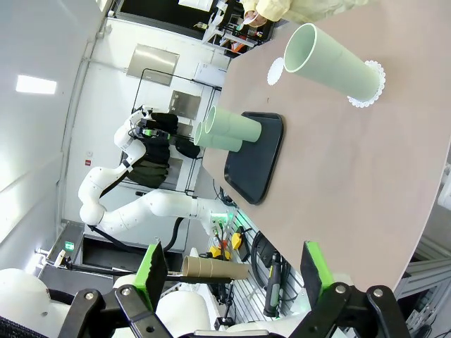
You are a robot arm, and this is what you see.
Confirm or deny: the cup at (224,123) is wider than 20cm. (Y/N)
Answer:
N
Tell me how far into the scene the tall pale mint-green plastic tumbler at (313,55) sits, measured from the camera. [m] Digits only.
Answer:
0.316
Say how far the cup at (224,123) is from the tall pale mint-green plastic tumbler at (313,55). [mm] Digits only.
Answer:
424
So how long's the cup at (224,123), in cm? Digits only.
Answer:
17.5
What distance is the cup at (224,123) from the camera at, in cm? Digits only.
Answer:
72.0
